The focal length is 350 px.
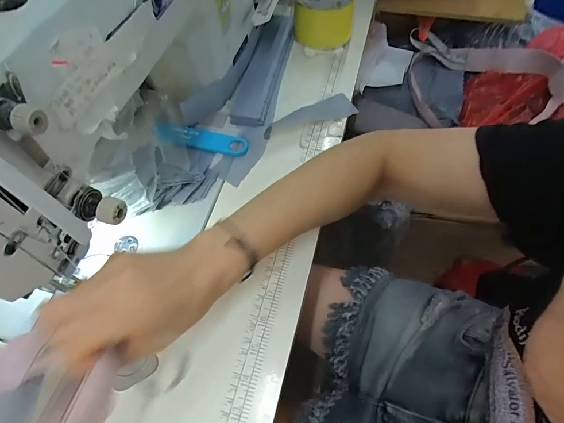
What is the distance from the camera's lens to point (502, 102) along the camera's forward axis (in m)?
0.651

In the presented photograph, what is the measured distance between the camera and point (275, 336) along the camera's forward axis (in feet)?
1.068

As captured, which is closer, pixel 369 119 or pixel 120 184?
pixel 120 184

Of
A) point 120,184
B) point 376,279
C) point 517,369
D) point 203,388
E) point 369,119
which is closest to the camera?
point 517,369

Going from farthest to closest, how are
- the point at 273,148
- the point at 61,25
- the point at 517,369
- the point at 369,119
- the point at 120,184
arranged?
the point at 369,119, the point at 273,148, the point at 120,184, the point at 517,369, the point at 61,25

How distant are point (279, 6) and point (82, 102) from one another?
1.344 ft

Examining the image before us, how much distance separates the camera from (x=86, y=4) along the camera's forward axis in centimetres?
22.5

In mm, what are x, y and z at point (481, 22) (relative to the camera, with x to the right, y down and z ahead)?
(370, -352, 652)

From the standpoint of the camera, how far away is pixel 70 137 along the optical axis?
0.233 metres

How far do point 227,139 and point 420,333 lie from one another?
1.216ft

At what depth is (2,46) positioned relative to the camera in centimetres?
18.8

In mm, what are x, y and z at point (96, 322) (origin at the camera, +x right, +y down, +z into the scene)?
(-114, 68, 215)

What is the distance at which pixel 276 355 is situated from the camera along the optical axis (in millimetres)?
317

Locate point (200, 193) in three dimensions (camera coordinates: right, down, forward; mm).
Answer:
(-93, -20, 397)

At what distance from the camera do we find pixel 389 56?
65.9 cm

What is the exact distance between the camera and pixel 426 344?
472 mm

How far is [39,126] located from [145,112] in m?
0.282

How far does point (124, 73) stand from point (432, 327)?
48.0 cm

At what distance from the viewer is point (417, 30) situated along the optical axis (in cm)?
67.9

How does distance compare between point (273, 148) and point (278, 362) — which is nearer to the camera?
point (278, 362)

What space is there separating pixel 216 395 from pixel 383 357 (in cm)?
28.6

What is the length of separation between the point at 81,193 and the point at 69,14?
0.115m
